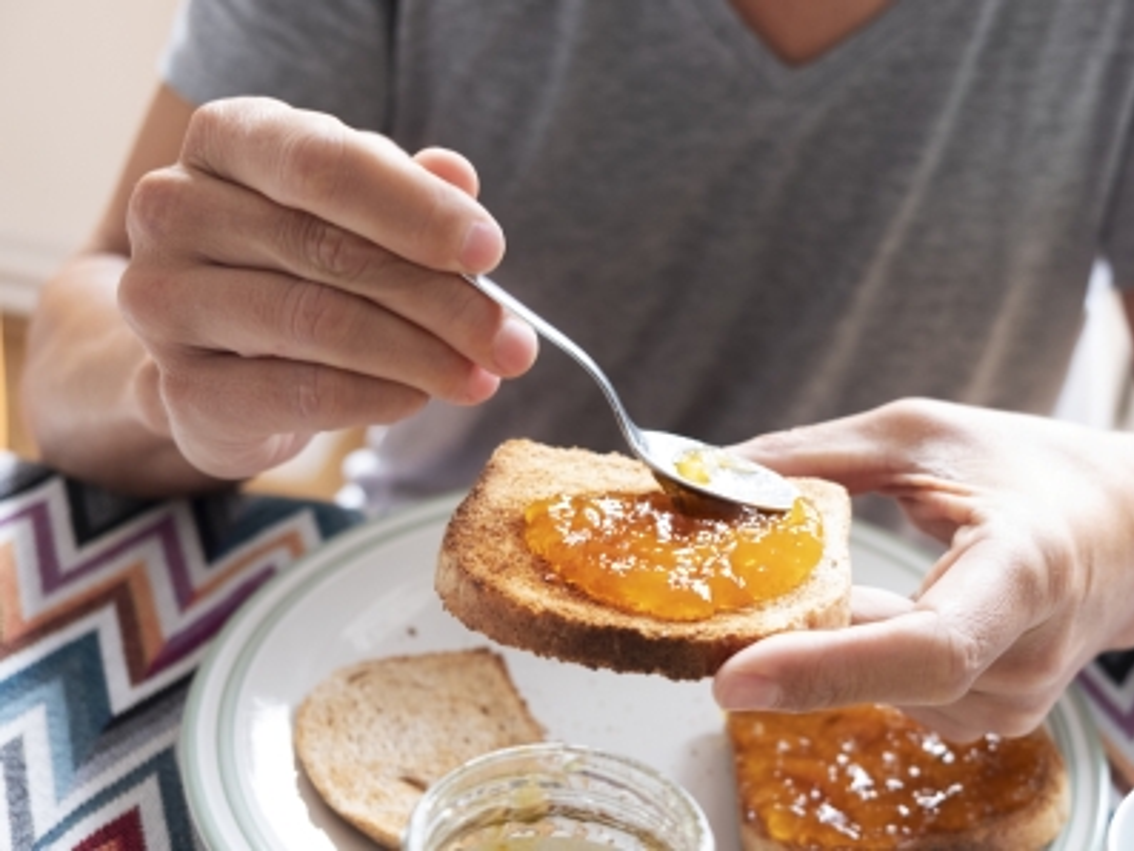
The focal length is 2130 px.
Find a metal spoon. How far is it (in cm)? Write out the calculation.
Position in the image: (664, 449)
Edges: (464, 275), (789, 509)
Span in the image = √((789 - 464)² + (509 - 275)²) = 400 px
Real span ≈ 9.8 cm
Distance from the camera = focal length · real span / span in the image = 2130 · 9.8 / 400 = 52.2 cm
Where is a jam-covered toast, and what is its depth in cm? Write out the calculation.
Position in the image: (589, 623)
Edges: (441, 546), (846, 609)
Span in the image = √((846 - 441)² + (609 - 546)²) = 410 px
Real span ≈ 9.4 cm
Distance from the camera = focal length · real span / span in the image = 2130 · 9.4 / 410 = 48.8 cm
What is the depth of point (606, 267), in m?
0.709
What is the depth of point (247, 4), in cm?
66.2
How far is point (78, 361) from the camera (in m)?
0.622
